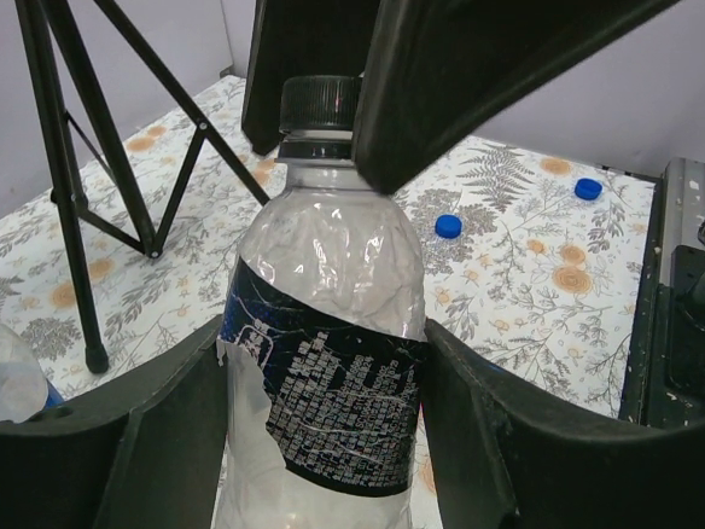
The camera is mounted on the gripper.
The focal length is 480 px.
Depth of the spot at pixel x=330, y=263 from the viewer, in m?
0.103 m
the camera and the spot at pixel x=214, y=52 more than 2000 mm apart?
nope
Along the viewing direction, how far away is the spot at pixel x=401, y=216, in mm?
116 mm
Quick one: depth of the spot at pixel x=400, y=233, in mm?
111 mm
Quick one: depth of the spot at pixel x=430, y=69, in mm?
91 mm
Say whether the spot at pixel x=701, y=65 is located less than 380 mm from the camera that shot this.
nope
